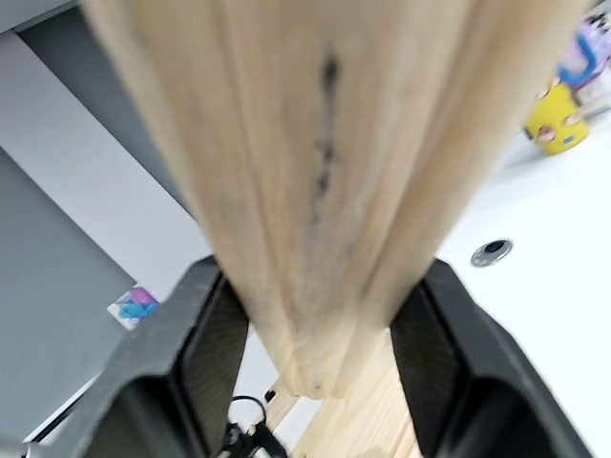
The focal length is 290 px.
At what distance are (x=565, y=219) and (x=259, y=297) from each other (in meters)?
0.429

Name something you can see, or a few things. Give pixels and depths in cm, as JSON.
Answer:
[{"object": "long wooden bar", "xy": [324, 191], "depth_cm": 5.1}]

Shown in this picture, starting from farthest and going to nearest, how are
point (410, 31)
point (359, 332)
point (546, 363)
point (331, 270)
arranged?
point (546, 363) > point (359, 332) > point (331, 270) > point (410, 31)

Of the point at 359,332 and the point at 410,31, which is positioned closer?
the point at 410,31

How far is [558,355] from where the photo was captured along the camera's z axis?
0.760ft

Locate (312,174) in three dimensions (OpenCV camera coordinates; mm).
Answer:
(1, -12, 49)

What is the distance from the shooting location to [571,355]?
224mm

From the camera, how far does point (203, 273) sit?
6.8cm

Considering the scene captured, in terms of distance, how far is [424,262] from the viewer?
63 millimetres

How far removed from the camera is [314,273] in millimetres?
63

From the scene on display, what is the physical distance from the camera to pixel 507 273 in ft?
1.140

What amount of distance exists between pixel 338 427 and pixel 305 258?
313 mm

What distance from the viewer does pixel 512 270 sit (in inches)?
13.65

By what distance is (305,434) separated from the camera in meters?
0.335

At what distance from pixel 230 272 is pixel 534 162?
0.651 metres

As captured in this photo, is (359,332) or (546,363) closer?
(359,332)

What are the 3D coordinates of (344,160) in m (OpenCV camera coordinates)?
(0.006, -0.014, 0.047)

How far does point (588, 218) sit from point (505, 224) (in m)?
0.111
